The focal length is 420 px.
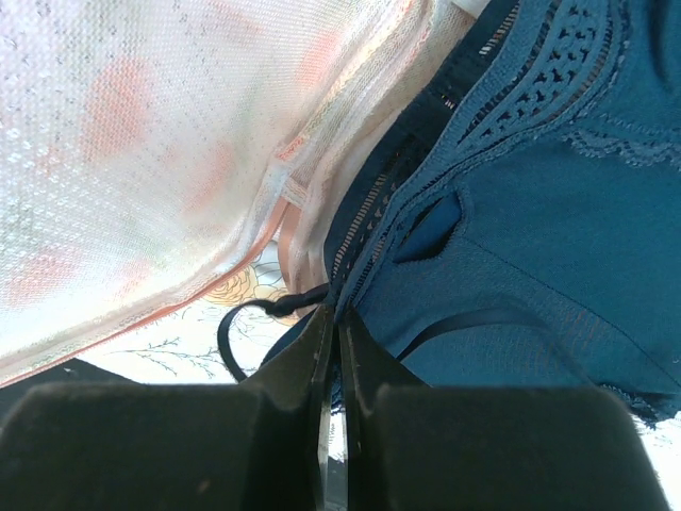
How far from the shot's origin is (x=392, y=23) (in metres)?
0.135

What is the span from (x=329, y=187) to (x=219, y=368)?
0.152m

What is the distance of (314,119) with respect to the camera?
0.162 m

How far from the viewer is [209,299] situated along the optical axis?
0.225 meters

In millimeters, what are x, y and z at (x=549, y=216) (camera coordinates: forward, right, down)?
(141, 71, -15)

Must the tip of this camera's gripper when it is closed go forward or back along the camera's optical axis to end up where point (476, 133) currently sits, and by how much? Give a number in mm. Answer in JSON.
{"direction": "back", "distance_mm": 31}

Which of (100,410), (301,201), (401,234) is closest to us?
(100,410)

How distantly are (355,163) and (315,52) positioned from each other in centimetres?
4.2

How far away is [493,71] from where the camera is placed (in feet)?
0.358

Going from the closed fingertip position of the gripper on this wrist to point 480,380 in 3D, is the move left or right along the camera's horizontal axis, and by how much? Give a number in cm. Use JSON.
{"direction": "right", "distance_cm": 5.8}

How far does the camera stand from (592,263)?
145 millimetres

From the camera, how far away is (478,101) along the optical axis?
0.113 m

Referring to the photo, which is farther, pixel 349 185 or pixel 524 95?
pixel 349 185

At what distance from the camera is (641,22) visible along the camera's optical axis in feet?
0.340

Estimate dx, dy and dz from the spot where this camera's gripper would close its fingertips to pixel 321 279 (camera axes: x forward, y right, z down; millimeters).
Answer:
(20, -6, -11)

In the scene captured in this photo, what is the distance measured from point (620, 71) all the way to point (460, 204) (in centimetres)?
5.6

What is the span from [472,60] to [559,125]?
3.2 centimetres

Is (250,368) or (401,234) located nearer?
(401,234)

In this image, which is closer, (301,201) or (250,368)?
(301,201)

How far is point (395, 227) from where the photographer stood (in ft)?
0.456

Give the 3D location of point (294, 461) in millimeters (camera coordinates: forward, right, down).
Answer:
(62, -7, 30)

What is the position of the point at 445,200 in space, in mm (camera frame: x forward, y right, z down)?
(139, 35, -20)

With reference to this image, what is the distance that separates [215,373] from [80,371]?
9.6 centimetres

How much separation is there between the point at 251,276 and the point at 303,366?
0.127m

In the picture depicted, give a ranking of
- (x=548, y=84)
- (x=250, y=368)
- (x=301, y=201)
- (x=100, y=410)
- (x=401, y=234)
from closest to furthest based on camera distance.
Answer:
(x=100, y=410), (x=548, y=84), (x=401, y=234), (x=301, y=201), (x=250, y=368)

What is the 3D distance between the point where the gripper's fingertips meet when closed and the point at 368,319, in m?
0.014

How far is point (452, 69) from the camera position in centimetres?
11.4
